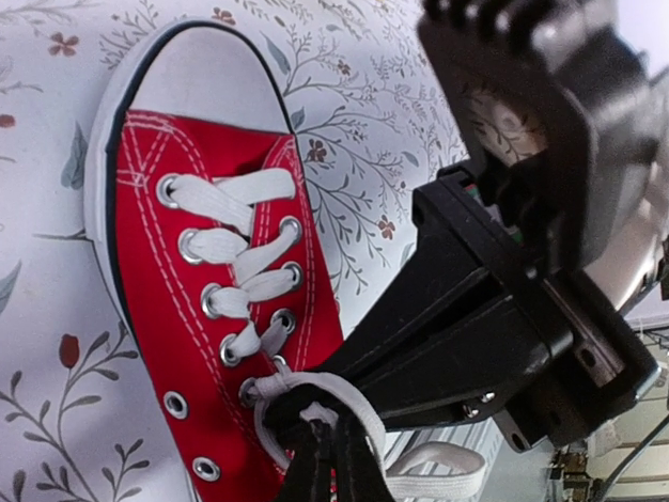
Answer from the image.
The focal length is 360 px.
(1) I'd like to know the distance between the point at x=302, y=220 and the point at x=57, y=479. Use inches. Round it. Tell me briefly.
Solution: Measured in 3D, the distance from the point at x=302, y=220 to the point at x=57, y=479 is 5 inches.
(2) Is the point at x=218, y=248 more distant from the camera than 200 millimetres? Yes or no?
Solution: no
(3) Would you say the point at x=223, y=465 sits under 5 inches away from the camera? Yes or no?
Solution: yes
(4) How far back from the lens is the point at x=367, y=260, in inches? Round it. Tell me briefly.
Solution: The point at x=367, y=260 lies at roughly 9 inches from the camera.
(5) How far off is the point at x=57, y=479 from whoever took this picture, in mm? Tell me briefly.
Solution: The point at x=57, y=479 is at a depth of 80 millimetres.
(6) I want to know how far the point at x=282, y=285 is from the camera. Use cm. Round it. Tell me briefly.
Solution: The range from the camera to the point at x=282, y=285 is 12 centimetres.
